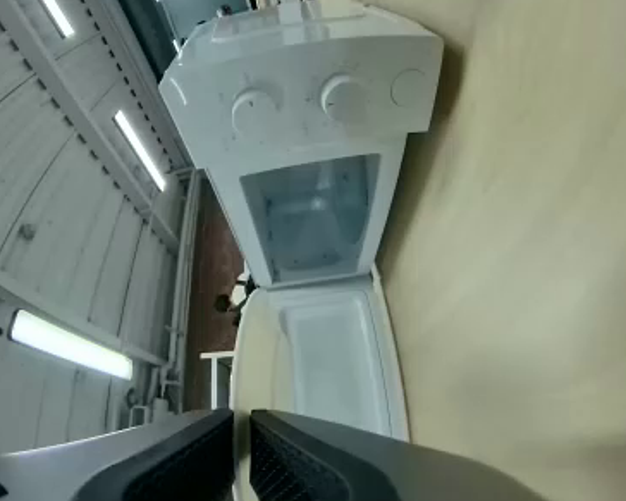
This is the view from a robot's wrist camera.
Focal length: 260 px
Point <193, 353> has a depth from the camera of 2741mm.
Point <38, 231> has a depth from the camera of 1309mm.
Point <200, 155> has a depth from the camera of 223mm.
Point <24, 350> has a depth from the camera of 995mm.
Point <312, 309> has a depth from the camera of 516mm.
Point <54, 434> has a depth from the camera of 1002mm.
